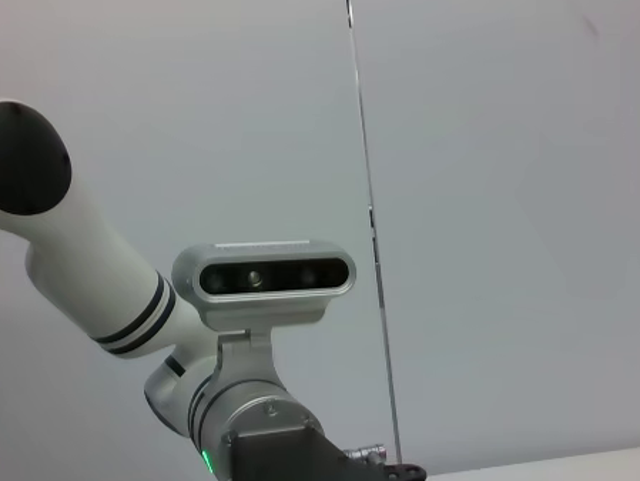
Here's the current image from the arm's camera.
How far away does point (6, 259) sit from the point where this was shot?
=> about 89 centimeters
Estimate depth: point (218, 32).
=> about 90 centimeters
Determine whether point (277, 340) is positioned at a distance of less than 51 centimeters from the camera. (Y/N)
=> N
